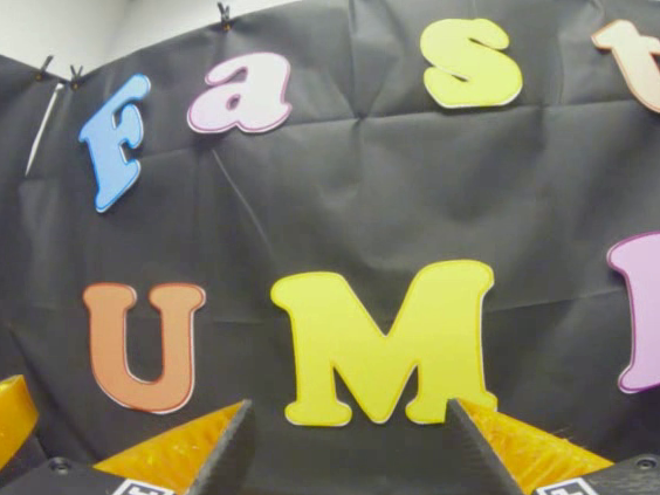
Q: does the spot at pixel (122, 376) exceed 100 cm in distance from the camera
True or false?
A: false
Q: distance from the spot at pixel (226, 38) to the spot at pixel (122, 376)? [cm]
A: 85.5
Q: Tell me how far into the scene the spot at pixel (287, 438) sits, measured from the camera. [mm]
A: 564
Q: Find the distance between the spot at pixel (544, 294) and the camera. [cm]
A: 51.5
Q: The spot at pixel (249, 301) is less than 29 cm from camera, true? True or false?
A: false
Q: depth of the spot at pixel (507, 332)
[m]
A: 0.520
